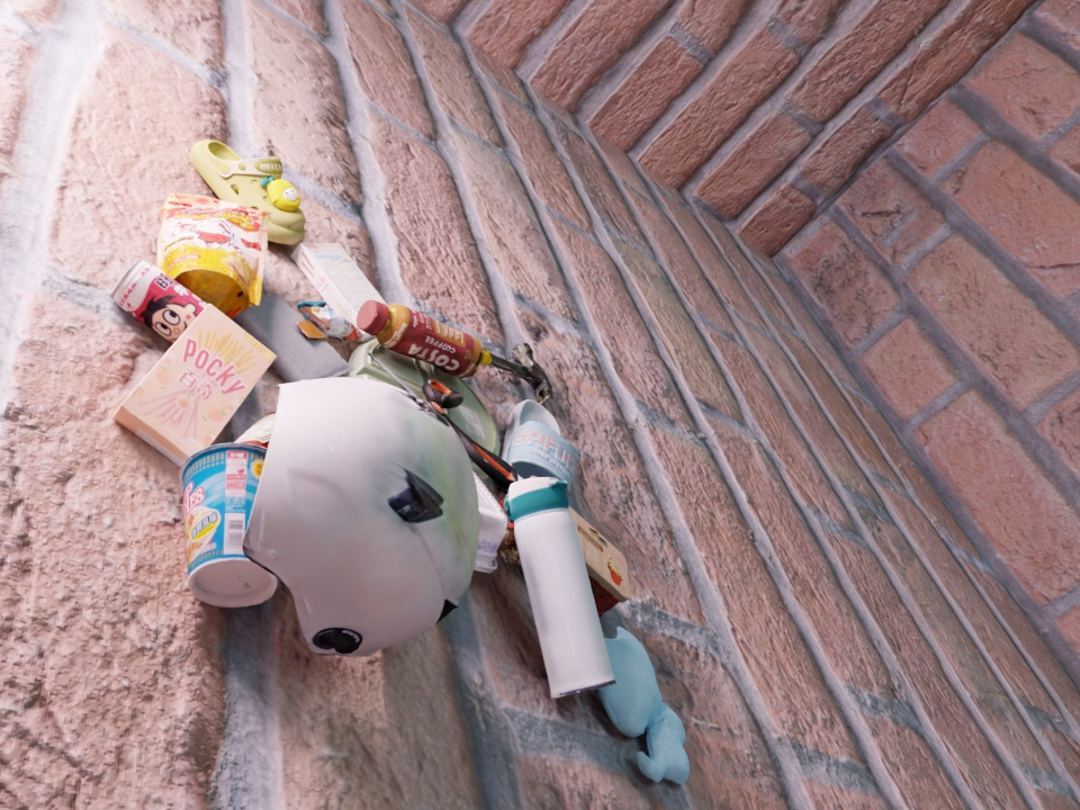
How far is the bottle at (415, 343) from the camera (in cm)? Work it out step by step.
Edge pixels: (359, 308), (489, 362)
Actual size ≈ 17.7 cm
Apparent size = √((489 - 359)² + (362 - 308)²) = 141 px
Focal length ≈ 1030 px
Depth = focal length · actual size / apparent size = 1030 · 17.7 / 141 = 129.3 cm
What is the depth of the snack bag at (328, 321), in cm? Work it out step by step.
Edge pixels: (302, 332), (366, 333)
Actual size ≈ 7.7 cm
Apparent size = √((366 - 302)² + (333 - 332)²) = 64 px
Depth = focal length · actual size / apparent size = 1030 · 7.7 / 64 = 123.9 cm
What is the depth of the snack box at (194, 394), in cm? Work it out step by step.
Edge pixels: (241, 328), (150, 445)
Actual size ≈ 13.9 cm
Apparent size = √((241 - 150)² + (445 - 328)²) = 148 px
Depth = focal length · actual size / apparent size = 1030 · 13.9 / 148 = 96.7 cm
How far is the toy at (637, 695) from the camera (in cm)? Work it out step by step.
Edge pixels: (606, 638), (681, 785)
Actual size ≈ 17.6 cm
Apparent size = √((681 - 606)² + (785 - 638)²) = 165 px
Depth = focal length · actual size / apparent size = 1030 · 17.6 / 165 = 109.9 cm
